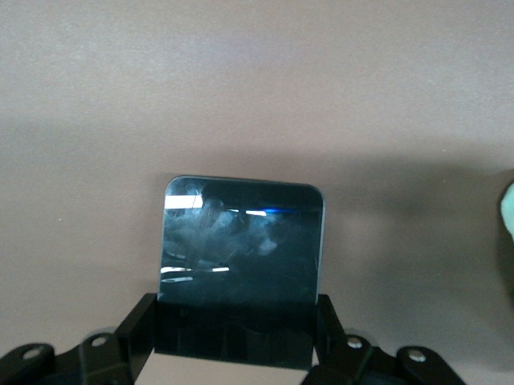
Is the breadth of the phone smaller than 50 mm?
no
